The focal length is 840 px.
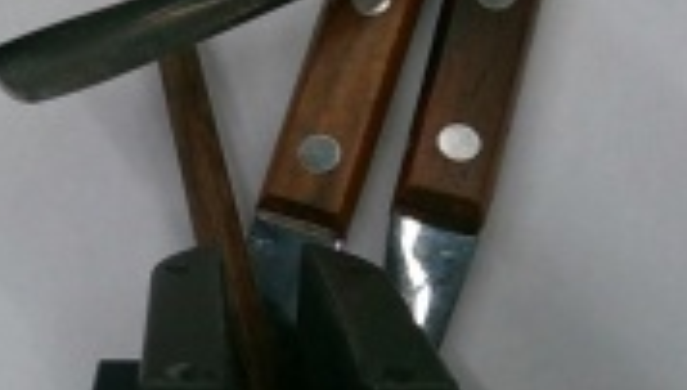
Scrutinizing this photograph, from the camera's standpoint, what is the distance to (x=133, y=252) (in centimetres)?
11.9

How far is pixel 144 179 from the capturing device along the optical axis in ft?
0.408

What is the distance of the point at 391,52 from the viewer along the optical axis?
128 millimetres

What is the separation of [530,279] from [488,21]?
3.9 cm

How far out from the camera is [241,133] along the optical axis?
129mm

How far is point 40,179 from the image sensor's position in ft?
0.403

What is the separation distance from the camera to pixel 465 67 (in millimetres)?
129

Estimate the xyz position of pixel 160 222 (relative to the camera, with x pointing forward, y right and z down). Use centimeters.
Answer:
(12.1, -2.7, 0.4)

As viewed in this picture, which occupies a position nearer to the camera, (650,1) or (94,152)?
(94,152)

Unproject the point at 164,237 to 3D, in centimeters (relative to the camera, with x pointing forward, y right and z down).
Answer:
(12.0, -2.6, 0.6)

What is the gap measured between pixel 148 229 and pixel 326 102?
0.032 meters

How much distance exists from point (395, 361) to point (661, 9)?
3.77 inches

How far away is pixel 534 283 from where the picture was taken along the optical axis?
0.126 m

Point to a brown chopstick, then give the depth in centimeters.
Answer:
(210, 175), 12.2 centimeters

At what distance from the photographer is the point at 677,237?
131 mm

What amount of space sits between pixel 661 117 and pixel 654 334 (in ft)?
0.115

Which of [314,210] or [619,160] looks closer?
[314,210]
